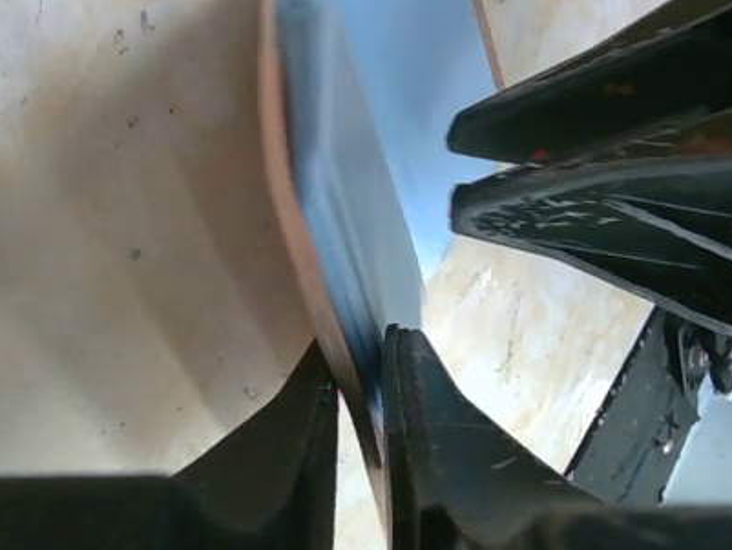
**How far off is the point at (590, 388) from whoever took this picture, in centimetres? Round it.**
37 centimetres

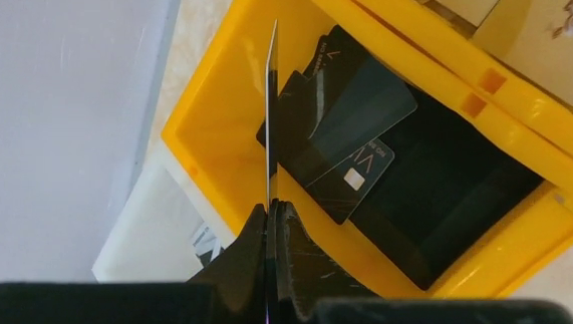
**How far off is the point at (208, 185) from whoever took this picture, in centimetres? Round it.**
22 centimetres

